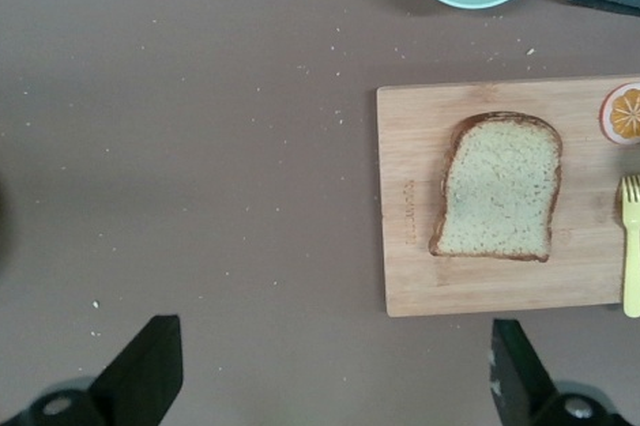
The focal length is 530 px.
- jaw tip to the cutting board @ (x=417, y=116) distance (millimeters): 328
